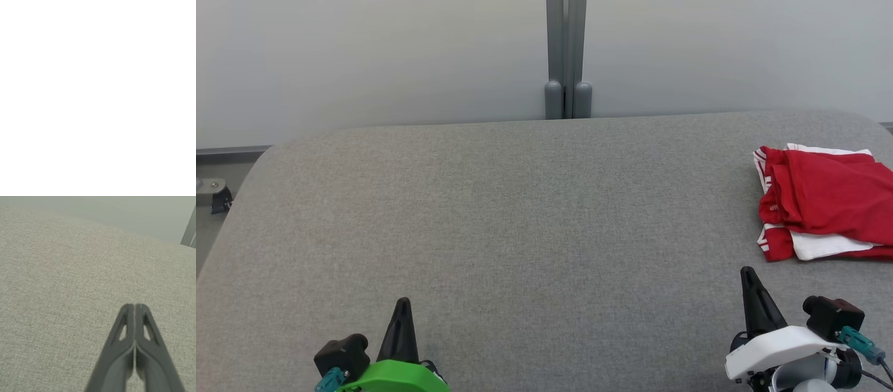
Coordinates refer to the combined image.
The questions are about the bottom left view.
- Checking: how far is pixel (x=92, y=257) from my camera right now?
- 12.6 in from the camera.
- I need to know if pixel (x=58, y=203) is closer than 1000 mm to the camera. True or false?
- true
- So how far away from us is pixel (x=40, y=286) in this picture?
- 10.1 in.
